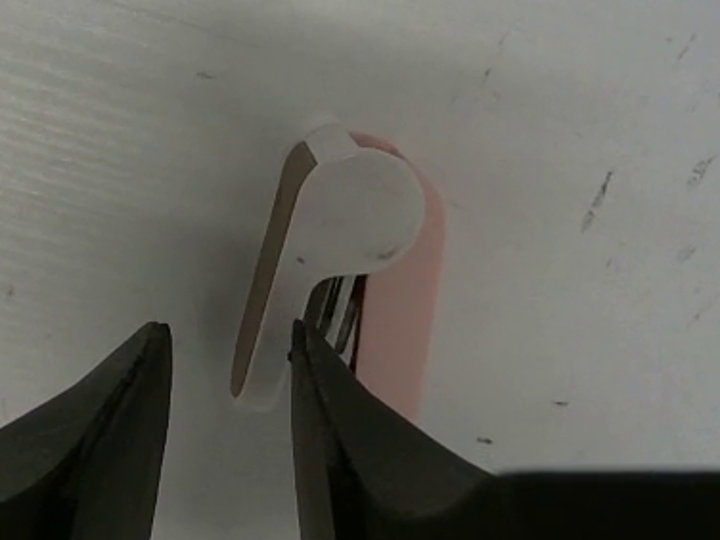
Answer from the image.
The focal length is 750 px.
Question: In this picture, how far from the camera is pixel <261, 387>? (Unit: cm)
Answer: Maybe 16.2 centimetres.

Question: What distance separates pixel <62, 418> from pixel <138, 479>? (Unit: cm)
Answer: I get 2.3 centimetres.

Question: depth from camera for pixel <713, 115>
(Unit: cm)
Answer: Around 18.3 centimetres.

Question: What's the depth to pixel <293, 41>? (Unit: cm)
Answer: It's roughly 16.0 centimetres from the lens.

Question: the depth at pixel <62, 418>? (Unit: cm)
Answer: Maybe 9.1 centimetres.

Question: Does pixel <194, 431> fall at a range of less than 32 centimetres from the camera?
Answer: yes

